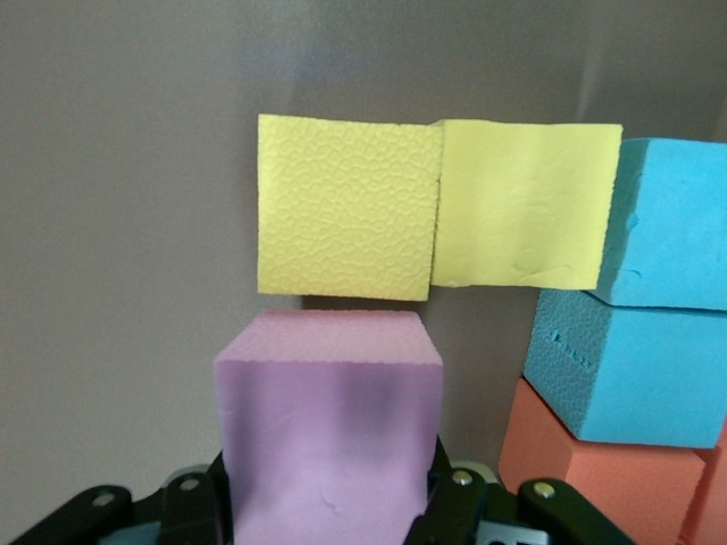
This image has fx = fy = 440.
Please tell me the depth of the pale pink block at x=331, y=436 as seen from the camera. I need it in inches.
4.6 in
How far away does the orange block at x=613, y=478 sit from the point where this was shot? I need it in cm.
18.3 cm
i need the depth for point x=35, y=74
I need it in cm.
18.7 cm
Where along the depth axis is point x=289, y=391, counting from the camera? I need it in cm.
11.5 cm
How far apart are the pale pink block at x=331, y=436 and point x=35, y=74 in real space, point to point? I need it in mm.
197 mm
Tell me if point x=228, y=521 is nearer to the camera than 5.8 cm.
No
